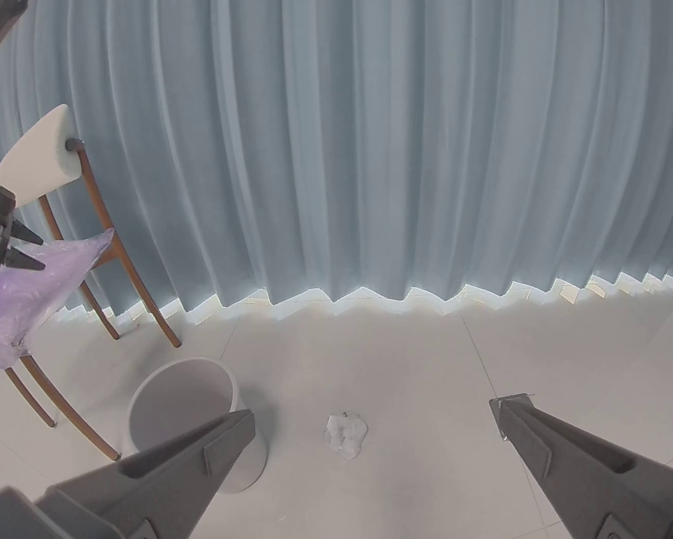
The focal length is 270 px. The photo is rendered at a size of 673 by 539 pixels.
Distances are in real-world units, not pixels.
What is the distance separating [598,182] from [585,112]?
240 mm

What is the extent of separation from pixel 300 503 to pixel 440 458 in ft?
1.011

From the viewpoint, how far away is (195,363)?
1.651 feet

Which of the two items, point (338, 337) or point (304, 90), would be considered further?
point (338, 337)

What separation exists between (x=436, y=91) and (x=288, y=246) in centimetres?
64.0

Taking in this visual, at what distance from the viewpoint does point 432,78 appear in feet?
1.886

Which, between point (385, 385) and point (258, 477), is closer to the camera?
point (258, 477)

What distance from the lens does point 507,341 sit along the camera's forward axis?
2.292 feet

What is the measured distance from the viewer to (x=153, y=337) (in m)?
0.924

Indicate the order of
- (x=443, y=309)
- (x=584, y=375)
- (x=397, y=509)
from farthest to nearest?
1. (x=443, y=309)
2. (x=584, y=375)
3. (x=397, y=509)

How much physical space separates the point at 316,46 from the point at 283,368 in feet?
2.798

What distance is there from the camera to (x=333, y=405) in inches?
24.77

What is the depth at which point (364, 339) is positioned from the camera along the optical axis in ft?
2.662

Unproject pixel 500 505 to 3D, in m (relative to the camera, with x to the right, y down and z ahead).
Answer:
(0.301, 0.465, 0.344)

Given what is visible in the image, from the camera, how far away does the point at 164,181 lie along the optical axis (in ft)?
2.621

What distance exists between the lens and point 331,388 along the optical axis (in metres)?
0.674

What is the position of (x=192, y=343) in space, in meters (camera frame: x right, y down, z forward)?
(-0.515, 0.251, 0.883)

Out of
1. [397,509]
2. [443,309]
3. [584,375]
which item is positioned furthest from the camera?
[443,309]

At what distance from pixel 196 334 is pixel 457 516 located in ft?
3.135

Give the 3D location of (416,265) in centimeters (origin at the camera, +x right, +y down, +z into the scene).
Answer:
(26.8, -1.6, 87.6)

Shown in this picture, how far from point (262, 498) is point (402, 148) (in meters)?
0.887

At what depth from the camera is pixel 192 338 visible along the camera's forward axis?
0.908 meters
